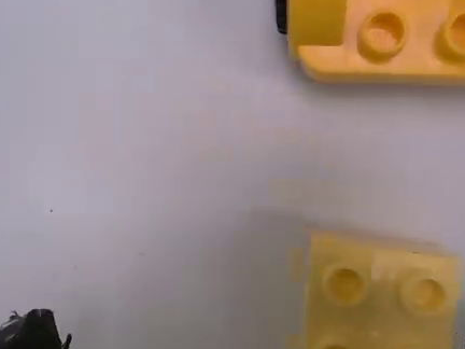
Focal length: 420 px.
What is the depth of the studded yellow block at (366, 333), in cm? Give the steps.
Real size ≈ 3.1 cm
Opposite edges: (304, 325), (452, 344)
Apparent size = √((452 − 304)² + (344 − 325)²) = 149 px
Distance from the camera = focal length × real size / apparent size = 420 × 3.1 / 149 = 8.7 cm
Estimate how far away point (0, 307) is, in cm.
12.1
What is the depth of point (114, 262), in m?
0.117
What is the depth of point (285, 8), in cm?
9.4
